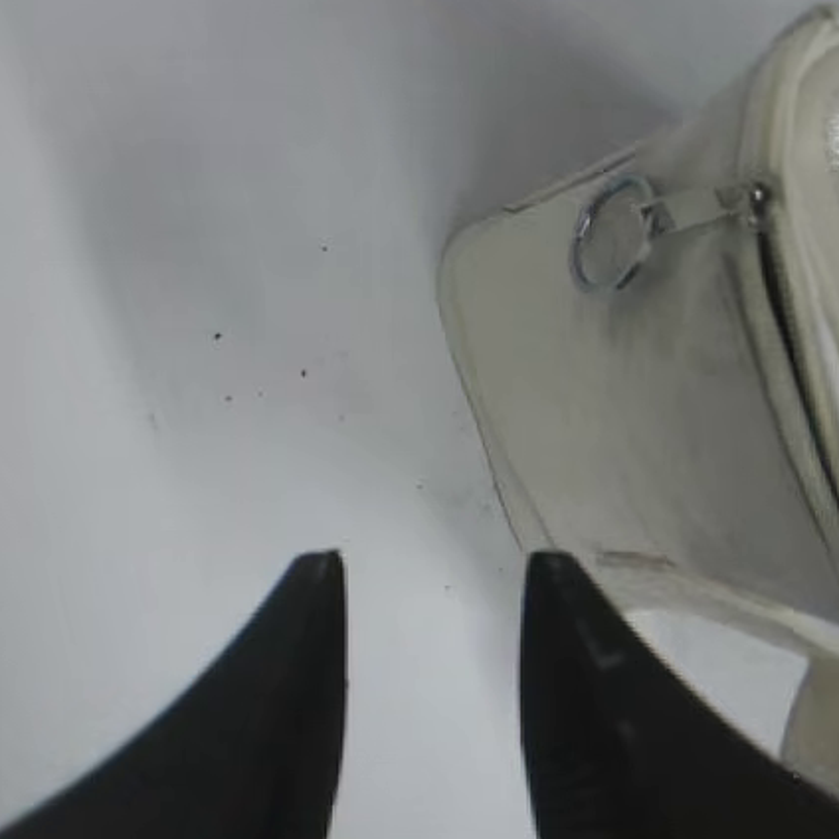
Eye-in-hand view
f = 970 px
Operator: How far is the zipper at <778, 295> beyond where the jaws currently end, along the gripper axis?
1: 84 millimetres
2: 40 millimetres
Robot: 1
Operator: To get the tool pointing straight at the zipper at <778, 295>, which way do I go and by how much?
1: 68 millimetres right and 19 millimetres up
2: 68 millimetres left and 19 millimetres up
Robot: 1
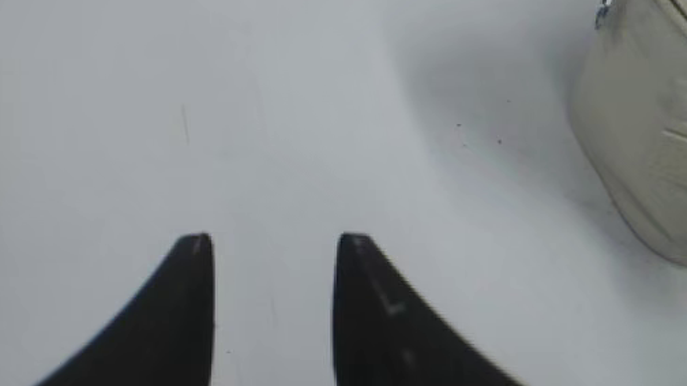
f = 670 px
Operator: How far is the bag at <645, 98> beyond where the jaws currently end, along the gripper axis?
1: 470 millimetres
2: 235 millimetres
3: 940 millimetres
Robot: 2
